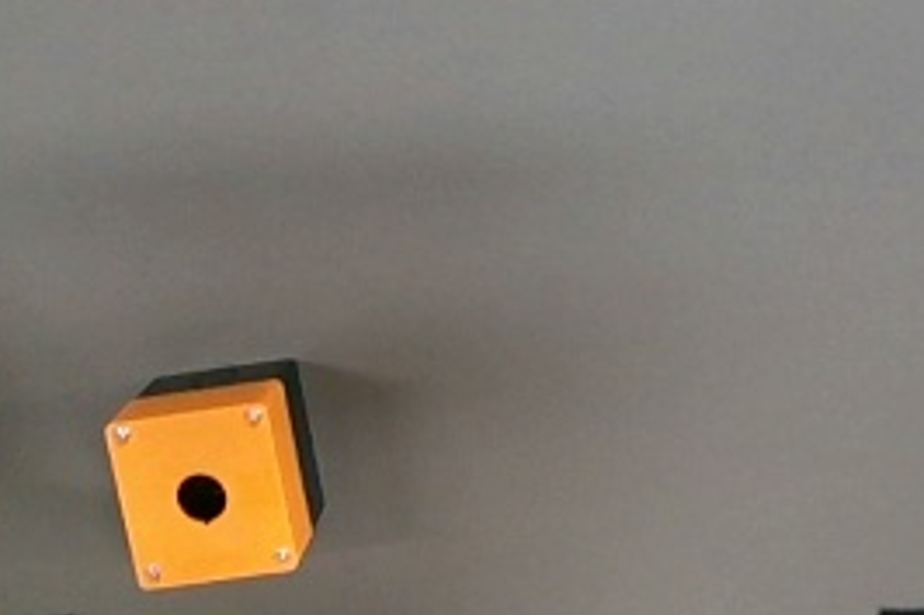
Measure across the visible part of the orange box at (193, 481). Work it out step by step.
True size ≈ 8.4 cm
Edges: (120, 496), (314, 457)
Size in the image = √((314 - 120)² + (496 - 457)²) = 198 px
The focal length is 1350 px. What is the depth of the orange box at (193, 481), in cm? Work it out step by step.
Distance = focal length · true size / size in the image = 1350 · 8.4 / 198 = 57.3 cm
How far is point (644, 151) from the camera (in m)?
0.61
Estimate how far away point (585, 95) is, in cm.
61.2
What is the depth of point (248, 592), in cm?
65.2
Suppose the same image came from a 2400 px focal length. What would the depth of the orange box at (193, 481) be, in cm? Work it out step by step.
Distance = focal length · true size / size in the image = 2400 · 8.4 / 198 = 101.8 cm
